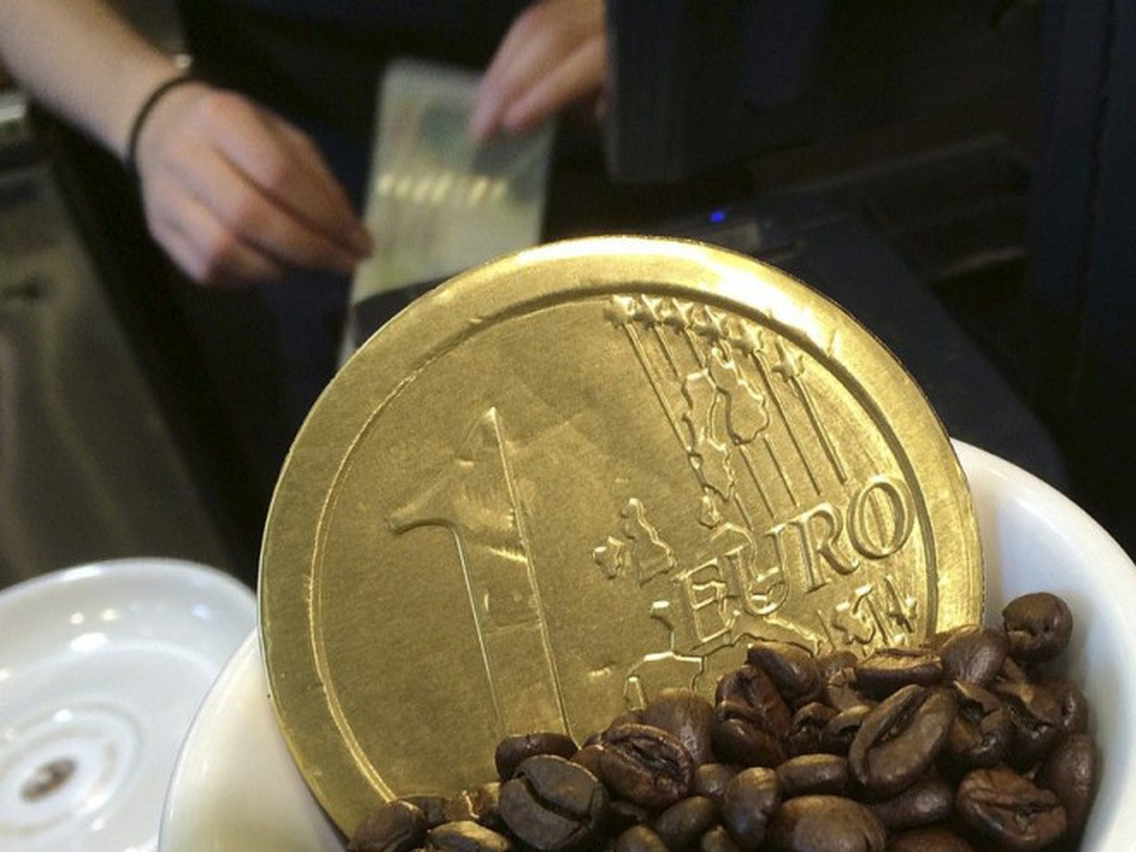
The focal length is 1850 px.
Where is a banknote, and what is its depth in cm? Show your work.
Pixel: (445, 181)
Edge pixels: (436, 278), (455, 69)
Size in the image = sqrt((455 - 436)^2 + (278 - 69)^2) = 210 px
Real size ≈ 8.1 cm
Depth = focal length * real size / size in the image = 1850 * 8.1 / 210 = 71.4 cm
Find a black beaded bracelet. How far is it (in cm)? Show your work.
Pixel: (147, 111)
Edge pixels: (124, 164), (178, 73)
Size in the image = sqrt((178 - 124)^2 + (164 - 73)^2) = 106 px
Real size ≈ 4.8 cm
Depth = focal length * real size / size in the image = 1850 * 4.8 / 106 = 83.8 cm
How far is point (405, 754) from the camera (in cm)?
40.5
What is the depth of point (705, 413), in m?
0.426
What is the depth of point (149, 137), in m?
0.827
